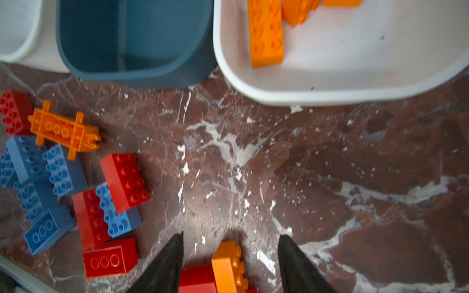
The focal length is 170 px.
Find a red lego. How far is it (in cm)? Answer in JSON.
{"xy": [121, 170], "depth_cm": 19.3}
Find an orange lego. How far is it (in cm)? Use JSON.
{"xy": [266, 29], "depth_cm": 15.8}
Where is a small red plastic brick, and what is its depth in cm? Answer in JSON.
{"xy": [93, 227], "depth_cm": 20.1}
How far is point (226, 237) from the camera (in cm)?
19.1
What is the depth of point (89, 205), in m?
0.204
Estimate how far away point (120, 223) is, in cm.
19.7
